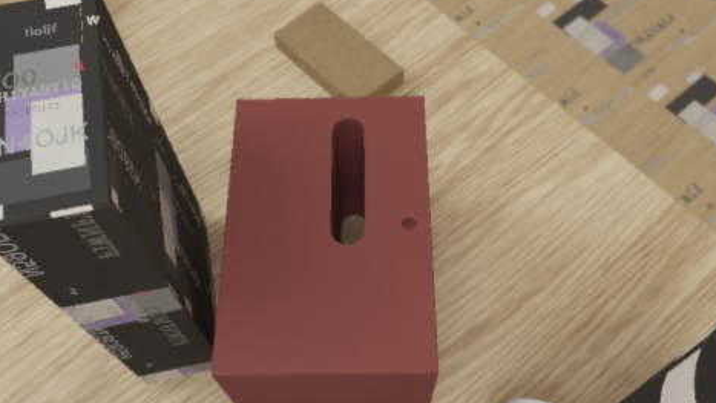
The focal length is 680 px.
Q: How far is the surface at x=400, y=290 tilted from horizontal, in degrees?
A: 0 degrees
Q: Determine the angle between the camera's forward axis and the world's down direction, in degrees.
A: 31 degrees
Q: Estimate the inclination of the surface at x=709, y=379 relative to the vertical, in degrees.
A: 0 degrees
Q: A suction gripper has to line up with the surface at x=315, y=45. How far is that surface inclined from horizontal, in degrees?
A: 0 degrees
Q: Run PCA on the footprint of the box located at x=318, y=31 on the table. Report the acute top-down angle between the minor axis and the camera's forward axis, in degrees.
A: 48 degrees
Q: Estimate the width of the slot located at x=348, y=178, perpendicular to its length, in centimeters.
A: 1.2 centimeters
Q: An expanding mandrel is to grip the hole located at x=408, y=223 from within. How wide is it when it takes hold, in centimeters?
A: 0.5 centimeters
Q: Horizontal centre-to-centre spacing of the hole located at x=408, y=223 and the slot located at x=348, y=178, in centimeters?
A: 2.8 centimeters
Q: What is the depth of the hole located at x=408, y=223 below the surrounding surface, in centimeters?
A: 0.4 centimeters
